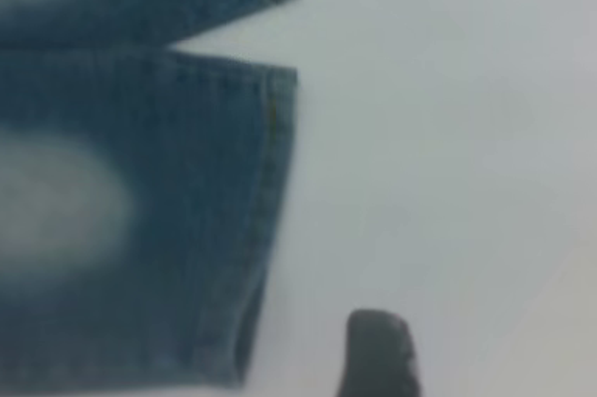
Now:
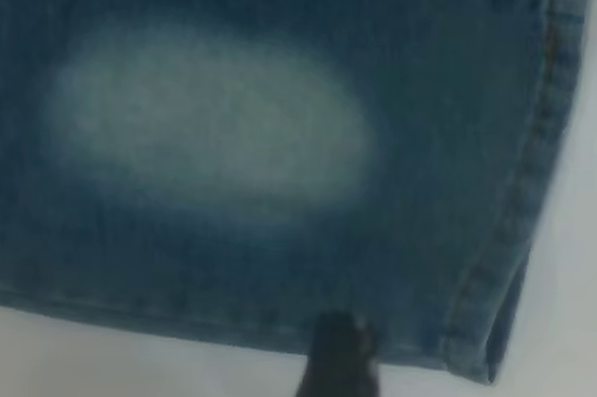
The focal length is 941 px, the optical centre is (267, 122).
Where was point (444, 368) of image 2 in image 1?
[199, 379]
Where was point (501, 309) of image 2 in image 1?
[244, 321]
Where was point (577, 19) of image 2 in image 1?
[288, 98]
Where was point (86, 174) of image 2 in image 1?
out of view
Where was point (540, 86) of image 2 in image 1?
[265, 150]
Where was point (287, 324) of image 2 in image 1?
[58, 366]
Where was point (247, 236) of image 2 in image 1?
[20, 296]
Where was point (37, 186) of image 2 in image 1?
out of view
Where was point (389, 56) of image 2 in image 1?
[144, 137]
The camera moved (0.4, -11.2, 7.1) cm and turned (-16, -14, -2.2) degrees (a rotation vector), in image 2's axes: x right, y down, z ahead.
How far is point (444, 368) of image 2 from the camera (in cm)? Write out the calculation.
Same point in image 1: (199, 379)
Lens distortion: small
Without the rotation = (199, 379) rotated by (16, 14, 2.2) degrees = (426, 112)
Shift in y = 112 − 368 = -256 px
Pixels from centre = 112 − 122 = -10 px
Depth = (focal length × move down − pixels from centre × move ahead) / shift = (941 × (-11.2) − (-10) × 7.1) / (-256) = (-10539.2 − (-71)) / (-256) = -10468.2 / (-256) = 40.9 cm
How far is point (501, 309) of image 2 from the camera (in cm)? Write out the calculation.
Same point in image 1: (244, 321)
Lens distortion: small
Without the rotation = (244, 321) rotated by (16, 14, 2.2) degrees = (474, 59)
Shift in y = 59 − 309 = -250 px
Pixels from centre = 59 − 122 = -63 px
Depth = (focal length × move down − pixels from centre × move ahead) / shift = (941 × (-11.2) − (-63) × 7.1) / (-250) = (-10539.2 − (-447.3)) / (-250) = -10091.9 / (-250) = 40.4 cm
